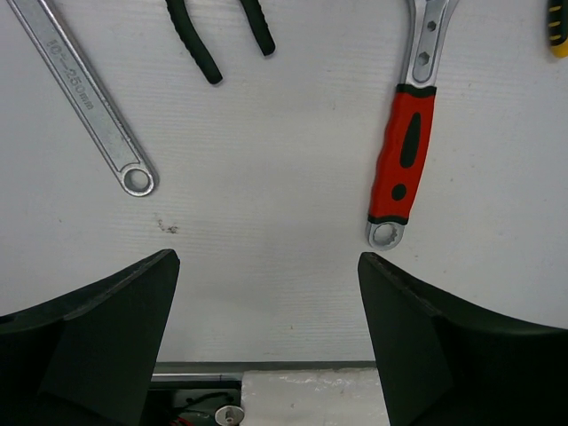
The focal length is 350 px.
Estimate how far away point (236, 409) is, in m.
0.356
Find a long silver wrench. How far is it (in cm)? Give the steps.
Location: (84, 98)
Edges: (69, 102), (100, 83)
Size in the image = sqrt((100 - 69)^2 + (102 - 83)^2) = 36 px
Real size: about 2.5 cm
Depth = focal length * real size / size in the image = 350 * 2.5 / 36 = 24.3 cm
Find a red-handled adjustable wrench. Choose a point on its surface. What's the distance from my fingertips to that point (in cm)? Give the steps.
Where the fingertips would meet: pixel (267, 258), depth: about 14.9 cm
Red-handled adjustable wrench: pixel (404, 160), depth: about 26.0 cm
Ahead = object depth - fingertip depth = 26.0 - 14.9 = 11.1 cm
Right of the fingertips: about 9.9 cm
Down from the fingertips: about -6.1 cm
Straight-line distance = sqrt(ahead^2 + right^2 + down^2) = sqrt(11.1^2 + 9.9^2 + (-6.1)^2) = 16.1 cm
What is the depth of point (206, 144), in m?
0.255
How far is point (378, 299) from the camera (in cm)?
12.2
